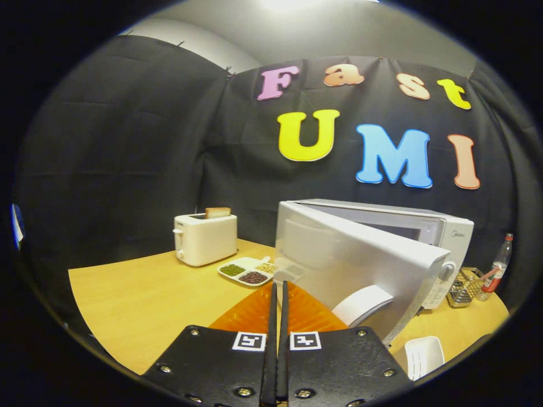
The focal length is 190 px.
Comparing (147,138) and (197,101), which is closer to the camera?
(147,138)

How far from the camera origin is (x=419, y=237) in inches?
9.24

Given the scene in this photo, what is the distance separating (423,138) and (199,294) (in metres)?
1.01

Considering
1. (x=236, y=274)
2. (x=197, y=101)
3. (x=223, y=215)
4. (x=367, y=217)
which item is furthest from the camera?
(x=197, y=101)

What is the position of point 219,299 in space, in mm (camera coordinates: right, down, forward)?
(-118, 238, 341)

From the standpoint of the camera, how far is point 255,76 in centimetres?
98.5

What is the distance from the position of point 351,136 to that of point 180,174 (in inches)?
34.87

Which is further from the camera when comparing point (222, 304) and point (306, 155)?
point (306, 155)

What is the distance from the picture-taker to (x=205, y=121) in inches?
39.52

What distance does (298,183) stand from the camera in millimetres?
810

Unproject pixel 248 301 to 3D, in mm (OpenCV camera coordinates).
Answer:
(-17, 77, 111)

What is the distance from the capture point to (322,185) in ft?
2.49

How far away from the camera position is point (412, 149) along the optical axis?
0.57 meters

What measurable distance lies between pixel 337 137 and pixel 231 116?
656 millimetres

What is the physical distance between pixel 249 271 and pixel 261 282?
0.08 m

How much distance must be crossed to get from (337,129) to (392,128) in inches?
10.01

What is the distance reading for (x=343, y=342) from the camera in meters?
0.05

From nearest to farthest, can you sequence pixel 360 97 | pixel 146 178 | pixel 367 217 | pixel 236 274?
1. pixel 367 217
2. pixel 236 274
3. pixel 360 97
4. pixel 146 178

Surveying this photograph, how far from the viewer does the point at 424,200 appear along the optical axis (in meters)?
0.55

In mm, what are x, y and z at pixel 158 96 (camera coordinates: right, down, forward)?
(-637, -681, 704)

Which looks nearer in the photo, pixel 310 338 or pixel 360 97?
pixel 310 338

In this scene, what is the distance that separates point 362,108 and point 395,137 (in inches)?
8.77

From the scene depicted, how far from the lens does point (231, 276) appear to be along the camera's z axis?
17.59 inches
